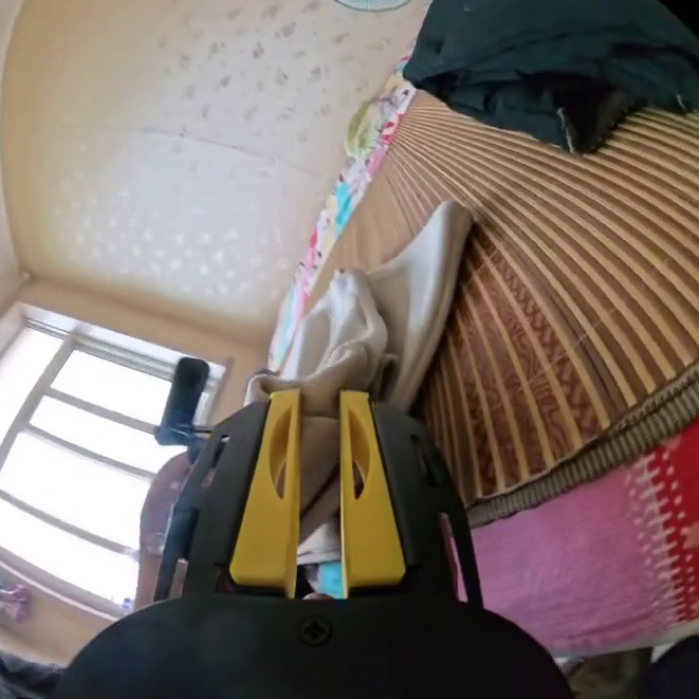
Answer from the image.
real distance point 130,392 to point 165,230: 1.27 metres
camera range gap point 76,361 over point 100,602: 0.94 metres
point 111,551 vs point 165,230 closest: point 111,551
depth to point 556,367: 0.12 metres
